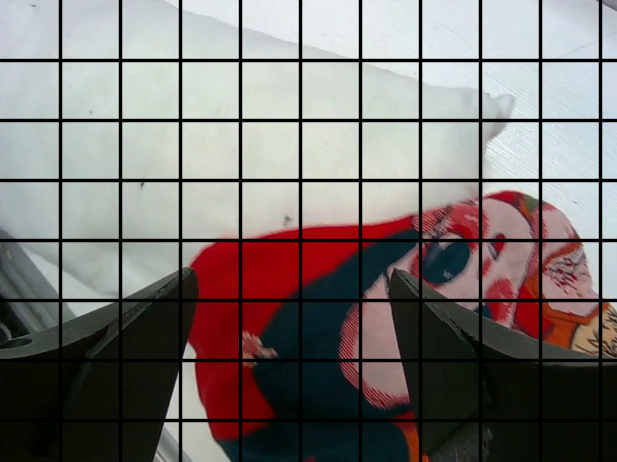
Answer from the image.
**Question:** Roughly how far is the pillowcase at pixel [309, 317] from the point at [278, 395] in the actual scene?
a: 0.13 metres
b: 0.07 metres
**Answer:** b: 0.07 metres

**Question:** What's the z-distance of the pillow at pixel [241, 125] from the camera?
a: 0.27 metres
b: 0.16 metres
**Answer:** a: 0.27 metres

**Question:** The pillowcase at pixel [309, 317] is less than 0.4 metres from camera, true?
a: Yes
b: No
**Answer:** a: Yes

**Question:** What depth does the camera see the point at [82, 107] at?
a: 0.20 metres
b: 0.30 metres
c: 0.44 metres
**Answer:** b: 0.30 metres

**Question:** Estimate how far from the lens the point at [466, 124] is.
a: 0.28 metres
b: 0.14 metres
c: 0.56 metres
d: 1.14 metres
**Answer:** a: 0.28 metres

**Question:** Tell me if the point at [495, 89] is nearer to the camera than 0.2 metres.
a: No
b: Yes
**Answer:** a: No

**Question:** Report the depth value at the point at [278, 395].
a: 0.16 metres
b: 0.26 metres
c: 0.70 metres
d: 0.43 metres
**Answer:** b: 0.26 metres

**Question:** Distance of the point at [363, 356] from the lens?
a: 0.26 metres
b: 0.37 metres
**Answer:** a: 0.26 metres

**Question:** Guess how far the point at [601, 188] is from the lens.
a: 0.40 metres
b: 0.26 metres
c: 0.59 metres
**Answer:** a: 0.40 metres

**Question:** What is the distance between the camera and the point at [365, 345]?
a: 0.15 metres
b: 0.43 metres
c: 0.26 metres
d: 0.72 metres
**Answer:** c: 0.26 metres

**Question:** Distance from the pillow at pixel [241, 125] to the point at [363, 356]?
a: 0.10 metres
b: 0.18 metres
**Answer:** b: 0.18 metres

